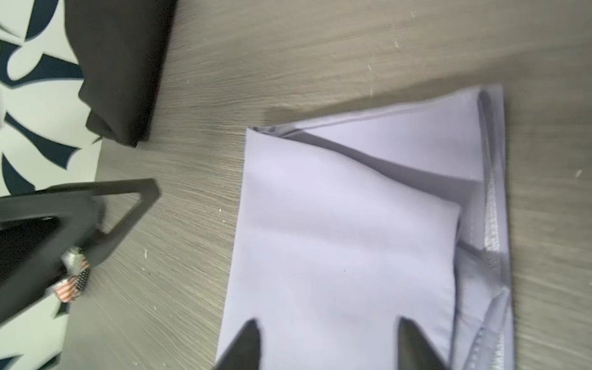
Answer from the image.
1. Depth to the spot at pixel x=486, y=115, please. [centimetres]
16.1 cm.
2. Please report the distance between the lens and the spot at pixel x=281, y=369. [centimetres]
23.0 cm.
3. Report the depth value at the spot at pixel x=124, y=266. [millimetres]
464 mm.
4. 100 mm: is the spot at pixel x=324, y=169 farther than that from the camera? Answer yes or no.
Yes.
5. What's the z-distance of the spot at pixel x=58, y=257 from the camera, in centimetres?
17.7 cm.
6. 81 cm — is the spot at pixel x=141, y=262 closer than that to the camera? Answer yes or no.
Yes.
